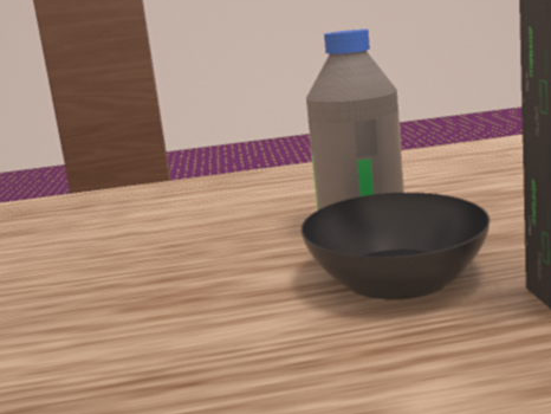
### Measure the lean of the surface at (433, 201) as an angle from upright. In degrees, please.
Approx. 15 deg

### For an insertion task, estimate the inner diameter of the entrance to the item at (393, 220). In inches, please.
Approx. 4 in

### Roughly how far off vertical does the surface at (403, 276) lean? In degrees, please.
Approx. 28 deg

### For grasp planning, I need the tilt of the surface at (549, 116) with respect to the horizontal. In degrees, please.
Approx. 90 deg

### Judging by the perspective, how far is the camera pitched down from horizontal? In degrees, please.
Approx. 18 deg

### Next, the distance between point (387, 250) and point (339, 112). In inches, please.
Approx. 4 in

